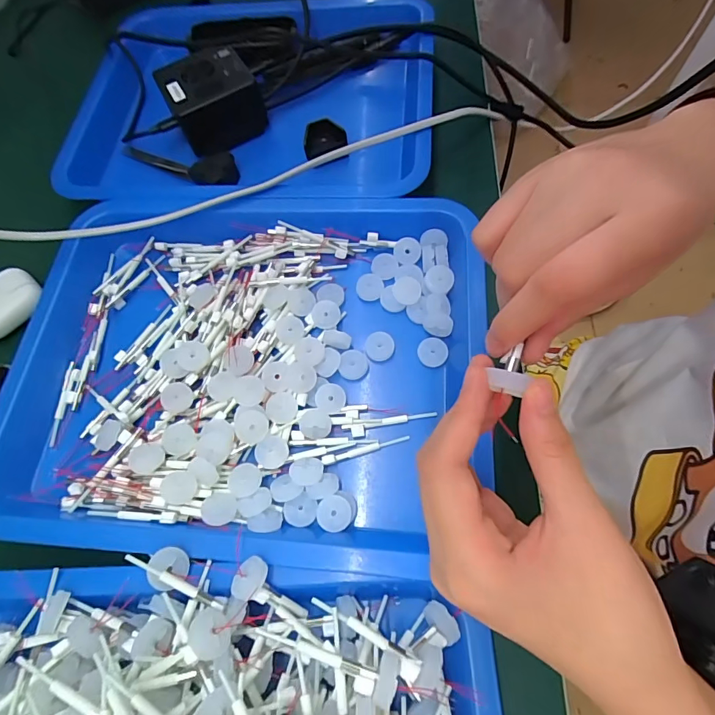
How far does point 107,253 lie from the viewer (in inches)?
14.37

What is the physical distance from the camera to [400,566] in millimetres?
232

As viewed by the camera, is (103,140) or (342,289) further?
(103,140)

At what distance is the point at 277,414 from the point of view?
28.8 centimetres

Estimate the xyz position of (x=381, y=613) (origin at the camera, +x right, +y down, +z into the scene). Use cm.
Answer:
(1.3, 14.3, 24.0)

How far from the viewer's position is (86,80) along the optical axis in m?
0.50

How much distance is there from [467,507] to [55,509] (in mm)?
269

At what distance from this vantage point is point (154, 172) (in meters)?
0.40

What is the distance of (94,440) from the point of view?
0.30m

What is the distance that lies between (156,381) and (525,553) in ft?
0.86

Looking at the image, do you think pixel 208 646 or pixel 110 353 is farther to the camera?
pixel 110 353

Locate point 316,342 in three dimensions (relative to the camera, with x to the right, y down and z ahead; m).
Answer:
(-0.029, -0.011, 0.306)

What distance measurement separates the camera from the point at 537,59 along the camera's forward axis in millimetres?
1313

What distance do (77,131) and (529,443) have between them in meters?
0.47

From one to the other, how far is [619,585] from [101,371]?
1.129ft

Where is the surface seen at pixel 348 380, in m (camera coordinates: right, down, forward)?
(-0.006, 0.016, 0.305)

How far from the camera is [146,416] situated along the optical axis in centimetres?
29.9

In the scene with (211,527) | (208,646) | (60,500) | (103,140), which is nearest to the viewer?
(208,646)

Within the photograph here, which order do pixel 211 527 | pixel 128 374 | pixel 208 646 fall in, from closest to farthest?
pixel 208 646
pixel 211 527
pixel 128 374

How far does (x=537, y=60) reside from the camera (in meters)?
1.32

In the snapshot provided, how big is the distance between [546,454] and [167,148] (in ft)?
1.38

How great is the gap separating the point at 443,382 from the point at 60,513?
26.5 centimetres

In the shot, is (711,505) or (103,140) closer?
(711,505)
